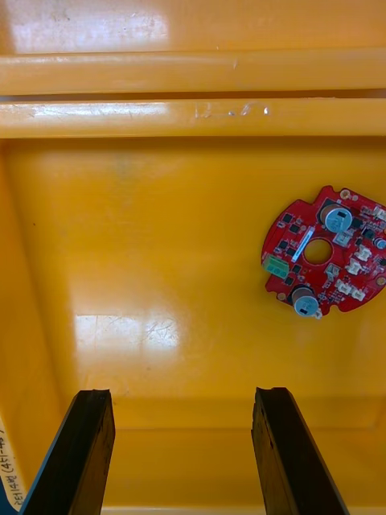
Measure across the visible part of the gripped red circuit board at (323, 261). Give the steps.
Real size ≈ 9.5 cm
Opposite edges: (323, 187), (323, 315)
Apparent size = 315 - 187 = 128 px
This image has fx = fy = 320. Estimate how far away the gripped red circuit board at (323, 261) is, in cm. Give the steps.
Depth = focal length · real size / apparent size = 320 · 9.5 / 128 = 23.8 cm
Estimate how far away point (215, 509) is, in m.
0.252
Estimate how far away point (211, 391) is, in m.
0.284
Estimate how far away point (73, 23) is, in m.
0.177
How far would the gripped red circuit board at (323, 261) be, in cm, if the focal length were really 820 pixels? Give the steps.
Depth = focal length · real size / apparent size = 820 · 9.5 / 128 = 60.9 cm
